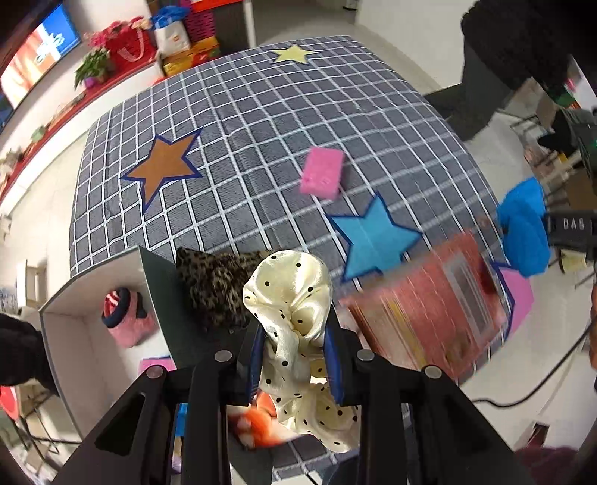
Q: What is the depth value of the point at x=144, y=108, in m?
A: It's about 0.337 m away.
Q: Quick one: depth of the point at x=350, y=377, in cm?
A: I'd say 6.8 cm.
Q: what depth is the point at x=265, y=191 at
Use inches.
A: Approximately 11.3 in.
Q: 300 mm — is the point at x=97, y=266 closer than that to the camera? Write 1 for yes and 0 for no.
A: 1
